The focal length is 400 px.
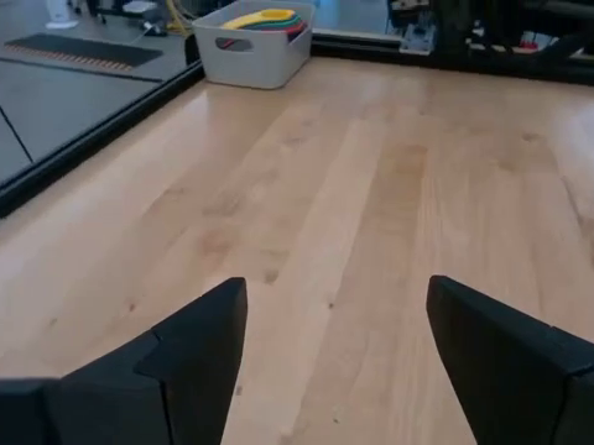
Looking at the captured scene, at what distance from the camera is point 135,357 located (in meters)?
0.063

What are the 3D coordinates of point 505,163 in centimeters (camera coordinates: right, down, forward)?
(22.6, -6.4, 42.9)

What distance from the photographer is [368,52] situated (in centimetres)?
69.1

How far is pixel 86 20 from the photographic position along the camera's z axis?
424.6 cm

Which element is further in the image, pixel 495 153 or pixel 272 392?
pixel 495 153

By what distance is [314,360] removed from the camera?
0.817 feet

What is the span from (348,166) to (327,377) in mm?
244

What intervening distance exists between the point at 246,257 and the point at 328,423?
0.470 ft

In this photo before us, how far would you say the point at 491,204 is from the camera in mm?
373

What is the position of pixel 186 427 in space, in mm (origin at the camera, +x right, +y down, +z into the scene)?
(-18, 33, 65)

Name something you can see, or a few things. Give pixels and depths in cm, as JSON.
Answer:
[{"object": "yellow cup", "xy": [258, 19], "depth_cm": 61.1}]

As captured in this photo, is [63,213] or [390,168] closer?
[63,213]

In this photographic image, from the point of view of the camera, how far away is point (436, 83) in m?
0.609

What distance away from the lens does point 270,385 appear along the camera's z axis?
237mm

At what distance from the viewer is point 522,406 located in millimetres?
67

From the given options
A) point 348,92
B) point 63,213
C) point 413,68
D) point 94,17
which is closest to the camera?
point 63,213

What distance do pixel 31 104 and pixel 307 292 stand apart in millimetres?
2985

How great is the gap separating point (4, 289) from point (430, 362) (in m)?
0.305
